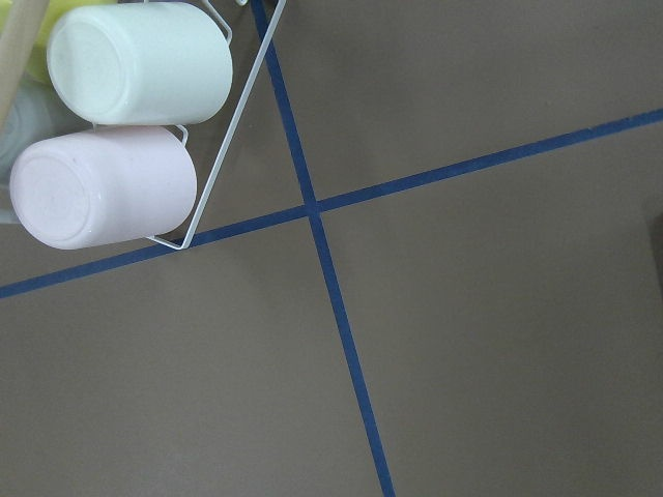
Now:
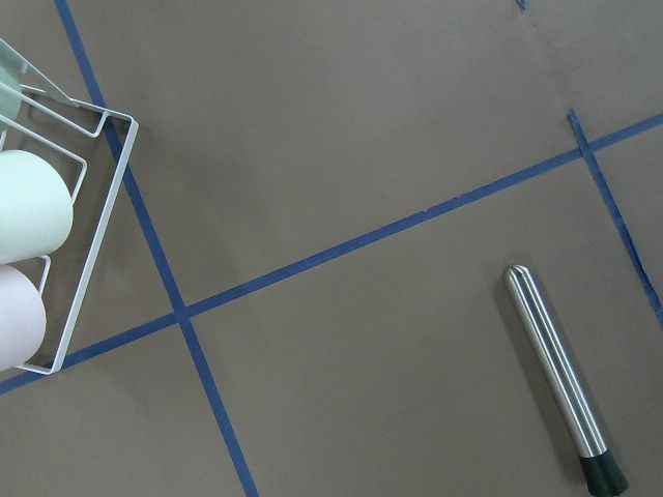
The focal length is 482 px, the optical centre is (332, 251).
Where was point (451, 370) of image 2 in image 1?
[586, 305]
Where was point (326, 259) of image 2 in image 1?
[471, 169]
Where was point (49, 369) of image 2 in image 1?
[178, 244]
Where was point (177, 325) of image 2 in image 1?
[306, 219]
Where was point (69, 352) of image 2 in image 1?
[198, 231]
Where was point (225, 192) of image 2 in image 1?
[371, 82]
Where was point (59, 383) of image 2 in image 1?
[186, 260]
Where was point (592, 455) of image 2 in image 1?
out of view
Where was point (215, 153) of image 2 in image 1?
[366, 37]
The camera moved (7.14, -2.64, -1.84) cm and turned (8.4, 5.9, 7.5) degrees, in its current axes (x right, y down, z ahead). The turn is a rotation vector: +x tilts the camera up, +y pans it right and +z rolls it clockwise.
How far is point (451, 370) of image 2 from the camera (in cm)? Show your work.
Same point in image 1: (586, 305)
Lens distortion: small
Corrected for the turn = (586, 305) rotated by (-8.4, -5.9, -7.5) degrees = (540, 344)
Parallax in x = 540 − 451 = 89 px
Pixels from centre = 540 − 332 = 208 px
Depth = (focal length × move right − pixels from centre × move ahead) ÷ parallax = (482 × 7.14 − 208 × (-1.84)) ÷ 89 = (3441.48 − (-382.72)) ÷ 89 = 3824.2 ÷ 89 = 43.0 cm
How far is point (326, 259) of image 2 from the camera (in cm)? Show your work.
Same point in image 1: (471, 169)
Lens distortion: small
Corrected for the turn = (471, 169) rotated by (-8.4, -5.9, -7.5) degrees = (410, 228)
Parallax in x = 410 − 326 = 84 px
Pixels from centre = 410 − 332 = 78 px
Depth = (focal length × move right − pixels from centre × move ahead) ÷ parallax = (482 × 7.14 − 78 × (-1.84)) ÷ 84 = (3441.48 − (-143.52)) ÷ 84 = 3585 ÷ 84 = 42.7 cm
